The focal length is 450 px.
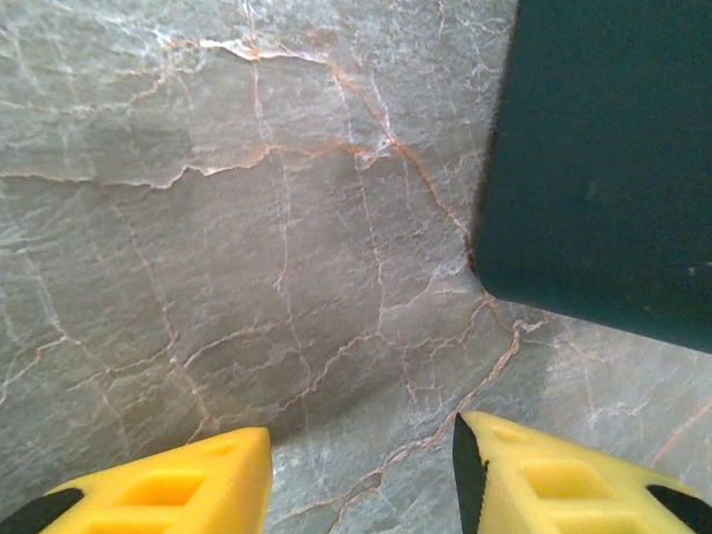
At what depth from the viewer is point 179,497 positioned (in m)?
0.073

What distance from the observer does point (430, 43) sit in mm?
99

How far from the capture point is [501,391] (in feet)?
0.419

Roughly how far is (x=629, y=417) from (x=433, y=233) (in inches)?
4.55

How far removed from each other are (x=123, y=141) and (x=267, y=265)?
0.033 metres

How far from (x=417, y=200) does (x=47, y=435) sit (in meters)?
0.085

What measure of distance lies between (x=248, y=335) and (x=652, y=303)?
0.246 feet

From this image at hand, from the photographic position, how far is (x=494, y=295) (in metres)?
0.116

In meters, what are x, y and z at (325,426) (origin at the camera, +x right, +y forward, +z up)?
(-0.007, 0.102, -0.036)

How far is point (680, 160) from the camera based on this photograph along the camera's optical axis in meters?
0.076

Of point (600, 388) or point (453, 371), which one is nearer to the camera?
point (453, 371)

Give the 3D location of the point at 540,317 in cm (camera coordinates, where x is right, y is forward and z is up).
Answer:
(5.3, 13.1, -1.5)

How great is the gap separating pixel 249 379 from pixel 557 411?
101 mm

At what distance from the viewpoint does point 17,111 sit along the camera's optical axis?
6.8cm

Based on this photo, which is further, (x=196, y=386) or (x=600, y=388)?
(x=600, y=388)

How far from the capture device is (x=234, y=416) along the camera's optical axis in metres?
0.091

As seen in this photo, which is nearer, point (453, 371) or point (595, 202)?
point (595, 202)

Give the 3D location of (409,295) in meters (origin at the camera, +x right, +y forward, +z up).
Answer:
(0.013, 0.107, -0.007)

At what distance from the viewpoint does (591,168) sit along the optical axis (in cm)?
8.9

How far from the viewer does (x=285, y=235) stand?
0.090 metres

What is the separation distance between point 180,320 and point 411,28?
0.252ft

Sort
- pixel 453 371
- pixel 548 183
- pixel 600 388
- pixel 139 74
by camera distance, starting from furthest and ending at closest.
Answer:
1. pixel 600 388
2. pixel 453 371
3. pixel 548 183
4. pixel 139 74

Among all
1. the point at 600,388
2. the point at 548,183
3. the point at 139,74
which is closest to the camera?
the point at 139,74
